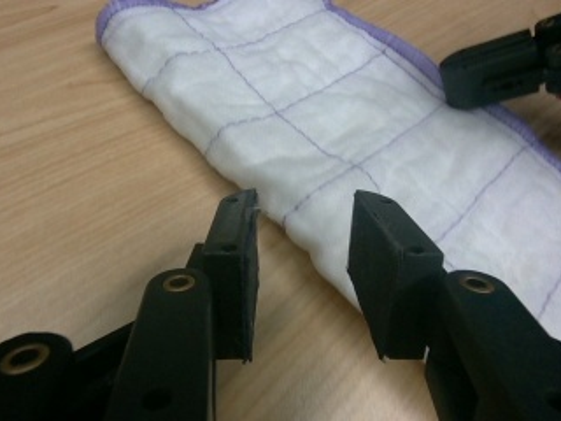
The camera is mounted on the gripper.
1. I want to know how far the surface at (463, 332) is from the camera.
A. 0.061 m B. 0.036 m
A
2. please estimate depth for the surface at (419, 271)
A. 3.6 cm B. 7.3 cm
B
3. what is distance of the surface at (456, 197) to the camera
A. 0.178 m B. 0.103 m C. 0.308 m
A
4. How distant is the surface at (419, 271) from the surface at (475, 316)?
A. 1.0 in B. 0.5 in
B
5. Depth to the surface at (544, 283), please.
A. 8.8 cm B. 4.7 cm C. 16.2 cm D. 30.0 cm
C
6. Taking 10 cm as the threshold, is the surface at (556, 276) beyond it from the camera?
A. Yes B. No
A
